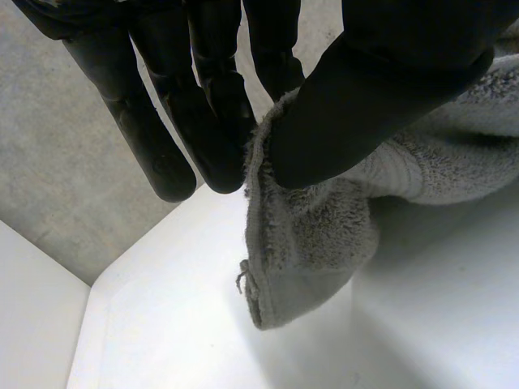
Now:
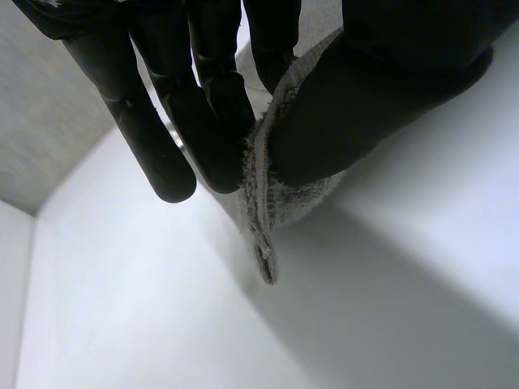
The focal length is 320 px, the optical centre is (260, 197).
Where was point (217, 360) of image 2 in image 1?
out of view
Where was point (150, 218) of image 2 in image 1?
[202, 317]
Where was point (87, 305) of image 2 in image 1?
out of view
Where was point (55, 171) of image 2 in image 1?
[116, 244]
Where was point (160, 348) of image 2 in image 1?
out of view
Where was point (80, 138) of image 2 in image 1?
[143, 216]
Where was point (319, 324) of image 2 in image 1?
out of view
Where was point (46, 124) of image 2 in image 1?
[117, 203]
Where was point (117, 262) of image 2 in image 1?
[166, 359]
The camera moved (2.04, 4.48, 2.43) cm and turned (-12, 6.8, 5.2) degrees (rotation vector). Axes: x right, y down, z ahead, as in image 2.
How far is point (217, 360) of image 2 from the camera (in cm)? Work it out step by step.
Match in image 1: out of view, so can't triangulate
Depth by eye: about 19.7 cm
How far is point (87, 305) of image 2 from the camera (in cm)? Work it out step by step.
Match in image 1: out of view, so can't triangulate
Depth by eye: about 32.2 cm
